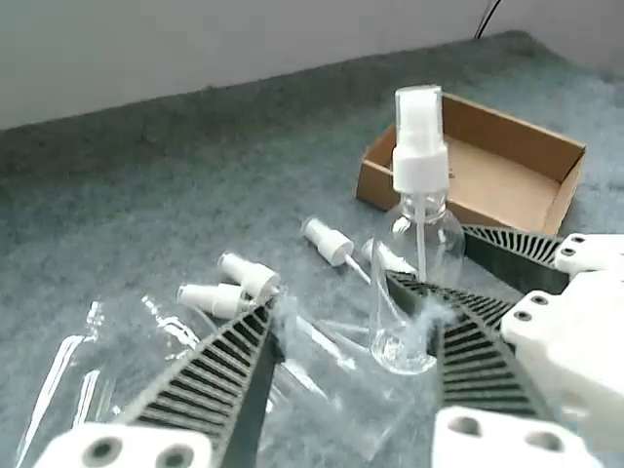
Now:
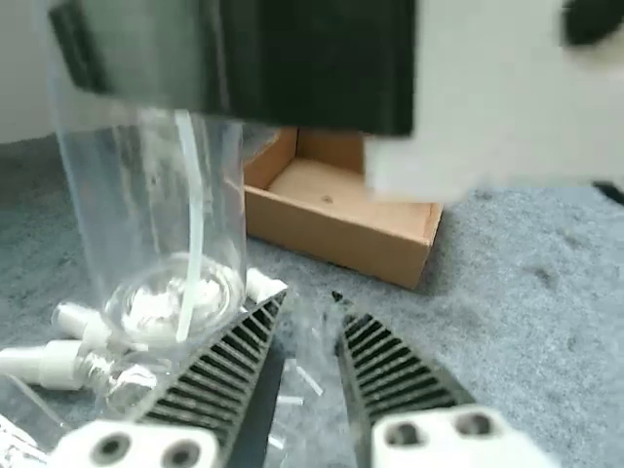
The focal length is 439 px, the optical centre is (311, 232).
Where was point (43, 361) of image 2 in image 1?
[215, 298]
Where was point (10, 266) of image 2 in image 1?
[182, 211]
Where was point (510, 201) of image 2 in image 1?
out of view
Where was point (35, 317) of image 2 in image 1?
[203, 258]
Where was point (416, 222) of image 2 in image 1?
[537, 212]
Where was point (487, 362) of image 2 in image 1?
hidden
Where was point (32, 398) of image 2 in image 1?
[207, 321]
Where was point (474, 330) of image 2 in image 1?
hidden
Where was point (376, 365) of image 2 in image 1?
on the gripper
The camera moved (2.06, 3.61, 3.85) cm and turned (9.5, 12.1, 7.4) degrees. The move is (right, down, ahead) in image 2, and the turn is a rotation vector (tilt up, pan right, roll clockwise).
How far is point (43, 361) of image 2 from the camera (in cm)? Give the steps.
In image 1: (215, 298)
Lens distortion: small
Without the rotation = (215, 298) rotated by (-9.5, -12.1, -7.4) degrees = (121, 403)
Shift in x = 121 - 43 = 78 px
Pixels from centre = 121 - 311 = -190 px
Depth = (focal length × move right - pixels from centre × move ahead) / shift = (439 × 2.06 - (-190) × 3.85) / 78 = (904.34 - (-731.5)) / 78 = 1635.84 / 78 = 21.0 cm
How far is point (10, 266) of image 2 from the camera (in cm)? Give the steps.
In image 1: (182, 211)
Lens distortion: small
Without the rotation = (182, 211) rotated by (-9.5, -12.1, -7.4) degrees = (74, 311)
Shift in x = 74 - 10 = 64 px
Pixels from centre = 74 - 311 = -237 px
Depth = (focal length × move right - pixels from centre × move ahead) / shift = (439 × 2.06 - (-237) × 3.85) / 64 = (904.34 - (-912.45)) / 64 = 1816.79 / 64 = 28.4 cm
